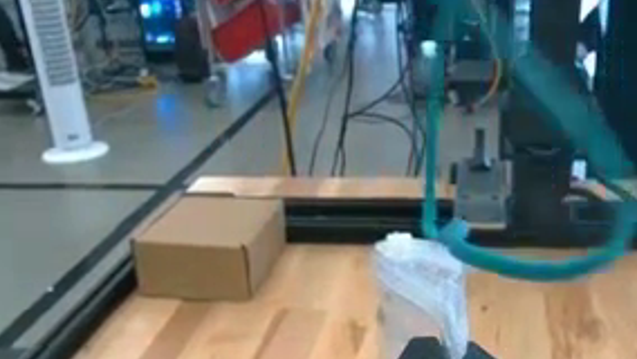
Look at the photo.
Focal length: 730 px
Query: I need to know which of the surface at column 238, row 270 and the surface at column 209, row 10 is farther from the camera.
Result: The surface at column 209, row 10
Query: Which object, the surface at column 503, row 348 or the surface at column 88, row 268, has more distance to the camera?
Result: The surface at column 88, row 268
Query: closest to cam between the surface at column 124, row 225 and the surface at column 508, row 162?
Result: The surface at column 508, row 162
